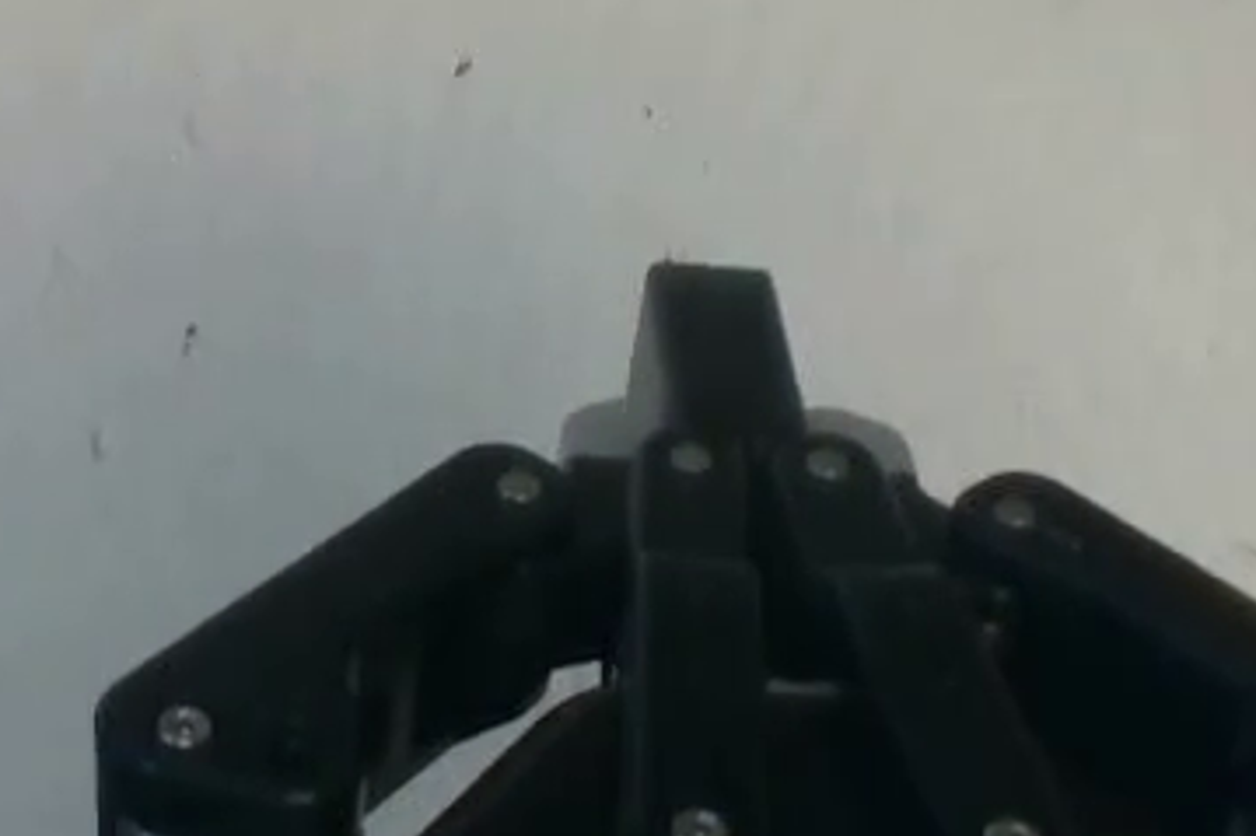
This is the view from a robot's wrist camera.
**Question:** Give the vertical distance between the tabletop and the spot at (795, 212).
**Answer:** Its height is 0.000 m.

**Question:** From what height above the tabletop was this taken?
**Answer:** The camera is at 0.420 m.

